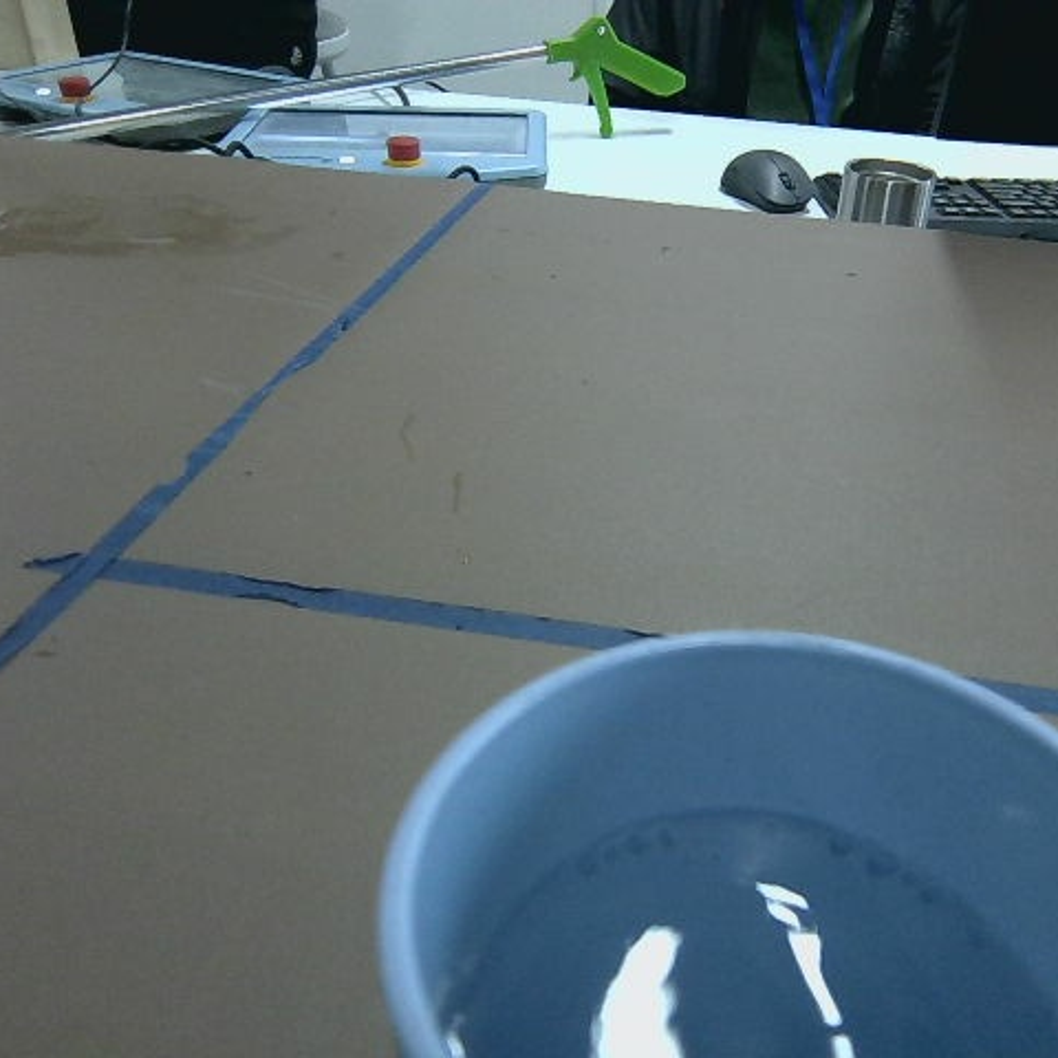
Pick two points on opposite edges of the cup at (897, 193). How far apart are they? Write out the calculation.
True size ≈ 5.7 cm
Opposite edges: (840, 186), (931, 198)
Apparent size = √((931 - 840)² + (198 - 186)²) = 92 px
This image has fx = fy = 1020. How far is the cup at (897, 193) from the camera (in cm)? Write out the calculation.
Distance from the camera = focal length × true size / apparent size = 1020 × 5.7 / 92 = 63.2 cm
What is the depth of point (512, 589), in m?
0.303
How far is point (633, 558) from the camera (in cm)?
31.9
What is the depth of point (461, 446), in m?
0.371
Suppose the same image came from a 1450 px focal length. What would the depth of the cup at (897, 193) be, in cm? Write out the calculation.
Distance from the camera = focal length × true size / apparent size = 1450 × 5.7 / 92 = 89.8 cm
